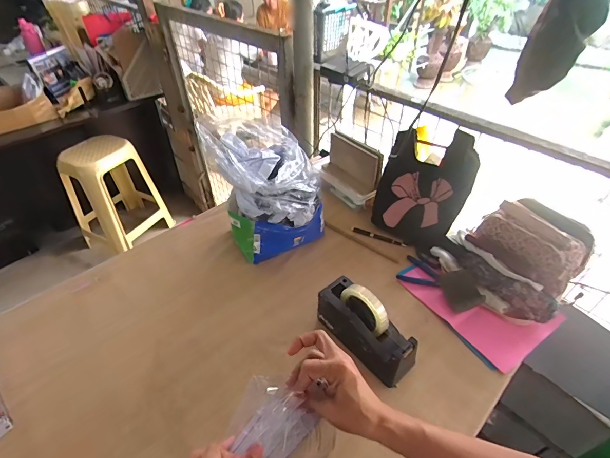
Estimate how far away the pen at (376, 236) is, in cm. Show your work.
Edge pixels: (352, 229), (407, 245)
Actual size across the view ~ 15.3 cm
Size in pixels = sqrt((407 - 352)**2 + (245 - 229)**2) = 57 px
Focal length ~ 340 px
Depth = focal length * actual size / size in pixels = 340 * 15.3 / 57 = 91.3 cm
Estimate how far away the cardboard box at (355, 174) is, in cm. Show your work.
Edge pixels: (362, 142), (344, 202)
Actual size across the view ~ 18.2 cm
Size in pixels = sqrt((362 - 344)**2 + (202 - 142)**2) = 63 px
Depth = focal length * actual size / size in pixels = 340 * 18.2 / 63 = 98.2 cm
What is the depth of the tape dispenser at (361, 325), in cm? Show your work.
Edge pixels: (325, 287), (410, 369)
Actual size across the view ~ 22.3 cm
Size in pixels = sqrt((410 - 325)**2 + (369 - 287)**2) = 118 px
Depth = focal length * actual size / size in pixels = 340 * 22.3 / 118 = 64.3 cm
